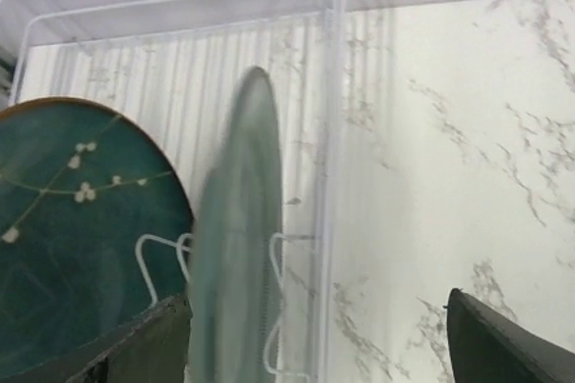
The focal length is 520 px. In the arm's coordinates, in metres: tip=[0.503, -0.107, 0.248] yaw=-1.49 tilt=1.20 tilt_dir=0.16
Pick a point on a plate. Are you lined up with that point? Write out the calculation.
Plate: pixel (19, 272)
Going straight down, the gripper lands at: (390, 367)
Gap right in the image ~ -0.172 m
Gap up in the image ~ 0.039 m
Image right, in the arm's axes = (cos(yaw), sin(yaw)) = (cos(-1.49), sin(-1.49)) = (0.081, -0.997)
Image up, in the arm's axes = (-sin(yaw), cos(yaw)) = (0.997, 0.081)
Move = gap right * image right + gap up * image up = -0.172 * (0.081, -0.997) + 0.039 * (0.997, 0.081) = (0.025, 0.175) m
New position = tip + move = (0.503, -0.107) + (0.025, 0.175) = (0.528, 0.068) m
Length of the move = sqrt(0.025**2 + 0.175**2) = 0.177 m
Lined up (within 0.02 m)? 0.177 >= 0.02, so no
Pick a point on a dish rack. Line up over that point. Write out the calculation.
Dish rack: pixel (143, 19)
Going straight down, the gripper lands at: (390, 367)
Gap right in the image ~ -0.203 m
Gap up in the image ~ 0.307 m
Image right, in the arm's axes = (cos(yaw), sin(yaw)) = (cos(-1.49), sin(-1.49)) = (0.081, -0.997)
Image up, in the arm's axes = (-sin(yaw), cos(yaw)) = (0.997, 0.081)
Move = gap right * image right + gap up * image up = -0.203 * (0.081, -0.997) + 0.307 * (0.997, 0.081) = (0.290, 0.227) m
New position = tip + move = (0.503, -0.107) + (0.290, 0.227) = (0.793, 0.120) m
Length of the move = sqrt(0.290**2 + 0.227**2) = 0.368 m
Lined up before moving (within 0.02 m)? 0.368 >= 0.02, so no
